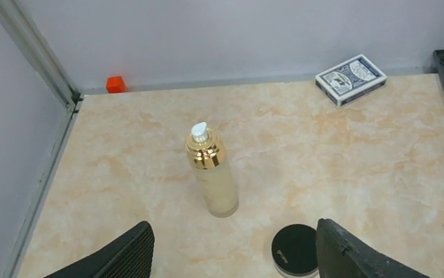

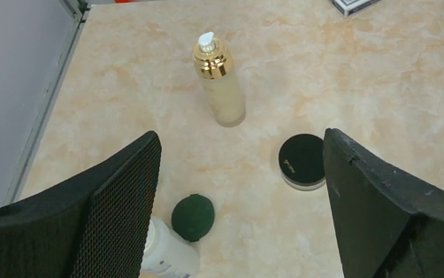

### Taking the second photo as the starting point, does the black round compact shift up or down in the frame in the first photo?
down

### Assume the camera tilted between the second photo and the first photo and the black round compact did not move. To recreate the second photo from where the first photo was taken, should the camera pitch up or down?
down

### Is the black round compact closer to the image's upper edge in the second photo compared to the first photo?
yes

